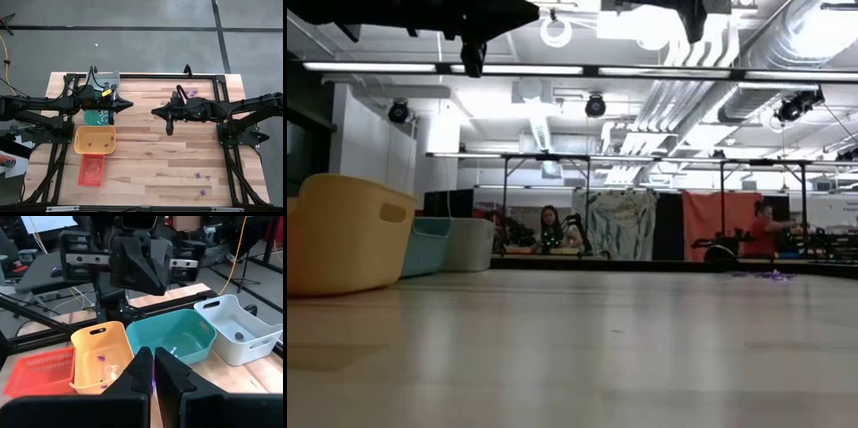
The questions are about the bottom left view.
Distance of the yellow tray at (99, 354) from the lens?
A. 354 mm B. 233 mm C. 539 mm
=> C.
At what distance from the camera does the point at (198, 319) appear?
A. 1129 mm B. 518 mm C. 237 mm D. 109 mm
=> B.
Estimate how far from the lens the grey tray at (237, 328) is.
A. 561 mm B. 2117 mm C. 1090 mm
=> A.
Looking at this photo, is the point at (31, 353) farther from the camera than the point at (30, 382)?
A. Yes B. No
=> A.
